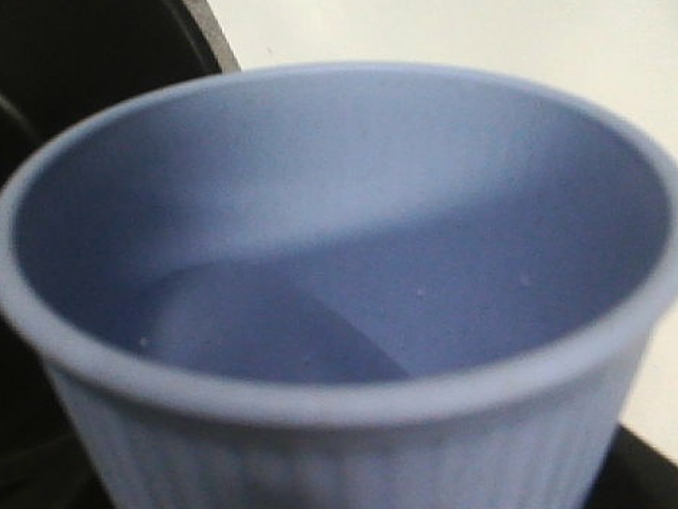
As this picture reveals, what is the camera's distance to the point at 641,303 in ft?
0.21

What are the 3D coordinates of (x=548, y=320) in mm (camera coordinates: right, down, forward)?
(33, 10, 111)

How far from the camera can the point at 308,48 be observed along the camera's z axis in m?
0.43

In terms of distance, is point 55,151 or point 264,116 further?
point 264,116

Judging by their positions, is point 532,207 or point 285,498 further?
point 532,207

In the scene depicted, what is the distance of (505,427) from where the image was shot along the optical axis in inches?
2.35

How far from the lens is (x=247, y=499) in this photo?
63 millimetres

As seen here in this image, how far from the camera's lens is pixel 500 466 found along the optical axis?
2.49 inches

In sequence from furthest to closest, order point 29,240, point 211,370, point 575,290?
1. point 211,370
2. point 575,290
3. point 29,240

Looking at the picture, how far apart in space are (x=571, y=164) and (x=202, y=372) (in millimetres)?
71

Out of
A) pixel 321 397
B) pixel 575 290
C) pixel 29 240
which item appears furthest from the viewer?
pixel 575 290

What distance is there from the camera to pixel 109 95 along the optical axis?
0.791 feet

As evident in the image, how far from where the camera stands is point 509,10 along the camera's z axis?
0.35 meters

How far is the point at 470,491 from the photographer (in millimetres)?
64

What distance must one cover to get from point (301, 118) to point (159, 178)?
0.03 m

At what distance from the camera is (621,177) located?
9.2 centimetres

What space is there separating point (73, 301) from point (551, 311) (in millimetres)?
71

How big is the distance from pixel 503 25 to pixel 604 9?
4.9cm

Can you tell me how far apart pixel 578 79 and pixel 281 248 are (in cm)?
26.0

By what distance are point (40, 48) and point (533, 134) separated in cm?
19.2

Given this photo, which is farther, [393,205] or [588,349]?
[393,205]

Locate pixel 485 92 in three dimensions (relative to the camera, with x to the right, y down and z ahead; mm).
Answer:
(23, -26, 113)

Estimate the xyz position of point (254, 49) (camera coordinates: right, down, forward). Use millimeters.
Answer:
(-54, -130, 450)
